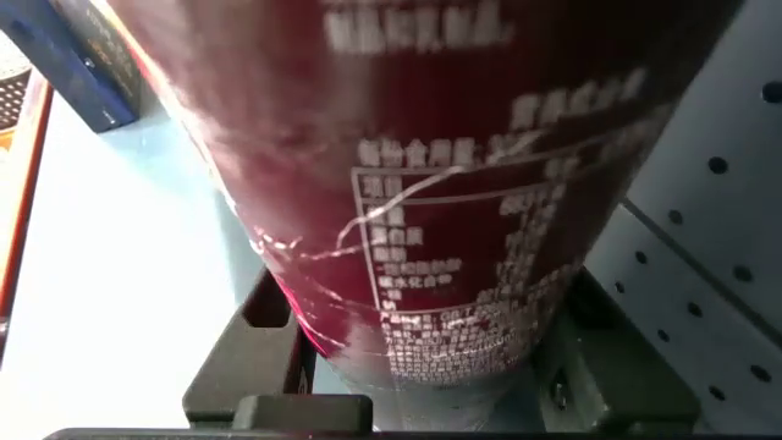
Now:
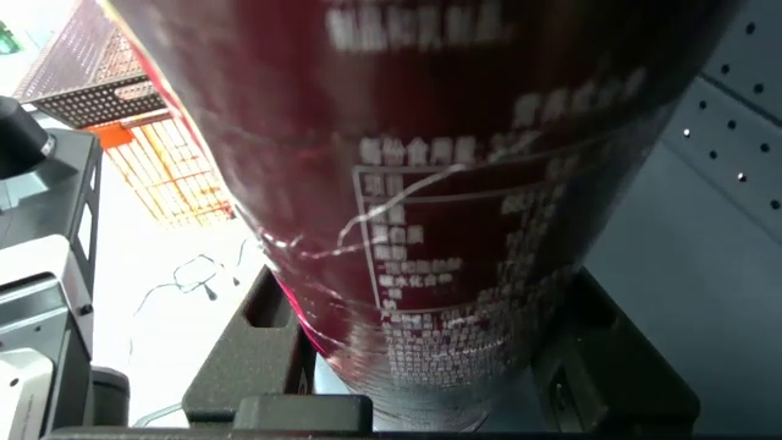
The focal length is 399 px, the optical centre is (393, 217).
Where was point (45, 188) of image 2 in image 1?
out of view
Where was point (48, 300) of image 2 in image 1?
out of view
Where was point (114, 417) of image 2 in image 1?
out of view
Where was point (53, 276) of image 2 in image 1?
out of view
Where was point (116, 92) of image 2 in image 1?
out of view
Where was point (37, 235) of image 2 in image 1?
out of view
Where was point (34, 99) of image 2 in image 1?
out of view
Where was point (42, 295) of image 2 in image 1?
out of view
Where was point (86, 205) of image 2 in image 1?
out of view
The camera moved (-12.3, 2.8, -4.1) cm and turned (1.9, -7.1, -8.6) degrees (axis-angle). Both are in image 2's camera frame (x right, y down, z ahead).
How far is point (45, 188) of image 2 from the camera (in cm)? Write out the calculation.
Same point in image 1: out of view, so can't triangulate
Depth by eye ≈ 44.3 cm
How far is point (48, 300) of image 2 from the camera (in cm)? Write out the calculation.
Same point in image 1: out of view, so can't triangulate
Depth by eye ≈ 36.4 cm
